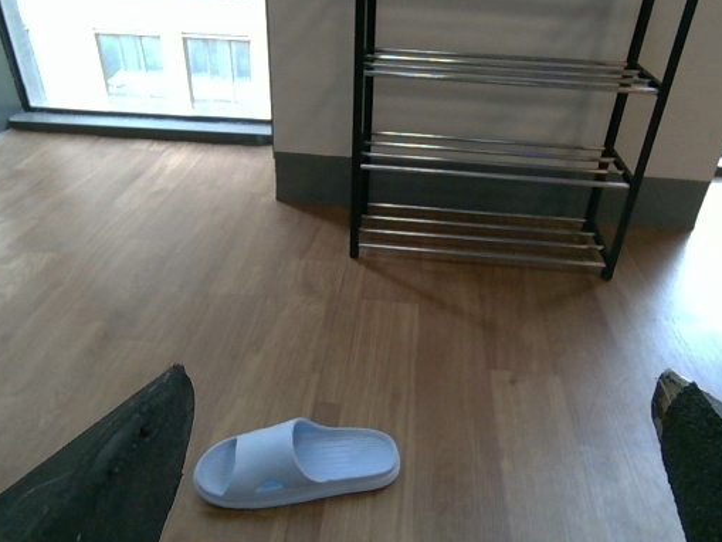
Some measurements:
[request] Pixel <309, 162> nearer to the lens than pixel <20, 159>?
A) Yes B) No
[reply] A) Yes
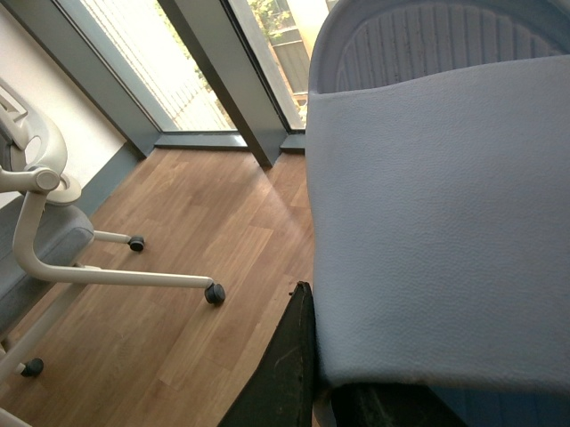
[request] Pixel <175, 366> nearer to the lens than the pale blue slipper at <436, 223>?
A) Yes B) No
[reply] B) No
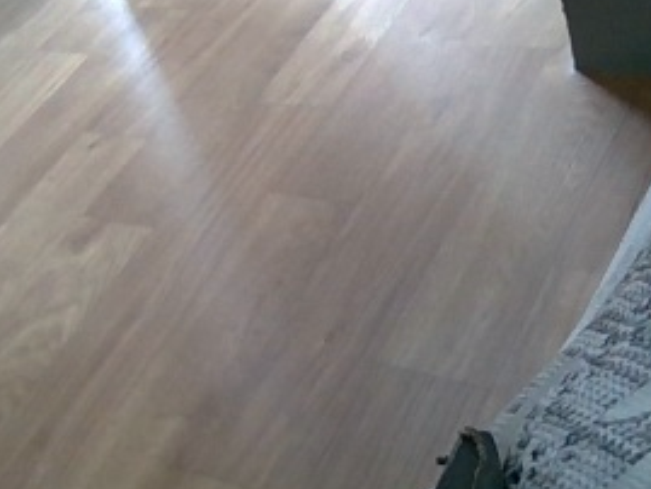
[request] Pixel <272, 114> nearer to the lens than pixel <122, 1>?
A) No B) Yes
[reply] B) Yes
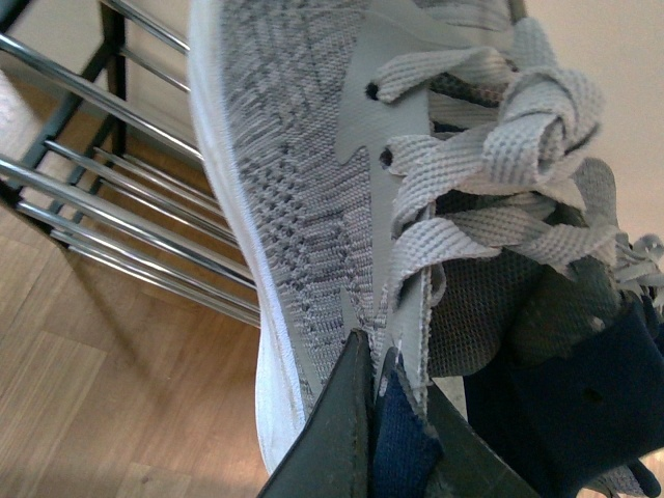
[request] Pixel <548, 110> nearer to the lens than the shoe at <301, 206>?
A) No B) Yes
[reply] B) Yes
